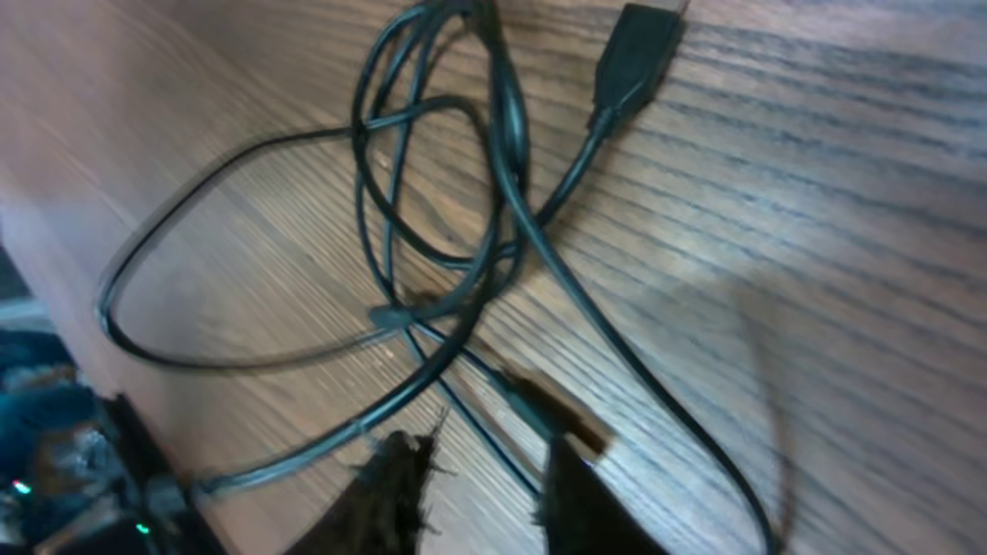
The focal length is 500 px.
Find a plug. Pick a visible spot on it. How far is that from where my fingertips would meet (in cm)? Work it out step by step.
Where the fingertips would meet: at (488, 458), depth ≈ 9.5 cm
Plug: at (645, 36), depth ≈ 13.5 cm
Forward = object depth − fingertip depth = 13.5 − 9.5 = 4.0 cm
Right of the fingertips ≈ 4.2 cm
Down from the fingertips ≈ -9.9 cm
Straight-line distance = √(forward² + right² + down²) = √(4.0² + 4.2² + (-9.9)²) = 11.5 cm
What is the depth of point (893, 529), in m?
0.129
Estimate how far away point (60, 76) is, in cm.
43.9
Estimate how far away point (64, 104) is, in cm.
44.5
